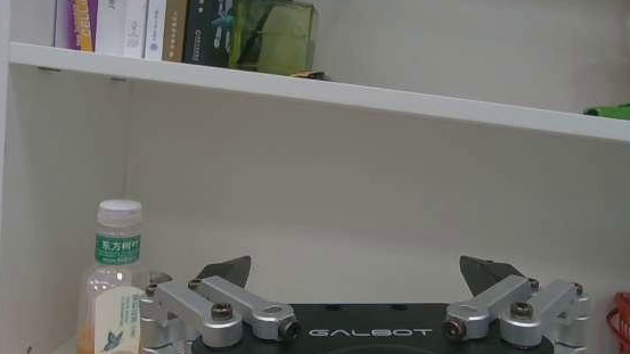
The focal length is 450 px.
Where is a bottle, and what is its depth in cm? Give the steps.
Location: (275, 27)
Edge pixels: (232, 19), (315, 27)
Size in pixels = √((315 - 232)² + (27 - 19)²) = 83 px
Physical size ≈ 9.4 cm
Distance from the camera = focal length · physical size / size in pixels = 450 · 9.4 / 83 = 51.0 cm
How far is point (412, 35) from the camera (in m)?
0.62
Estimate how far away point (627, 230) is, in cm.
64.9
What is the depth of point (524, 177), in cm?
64.3
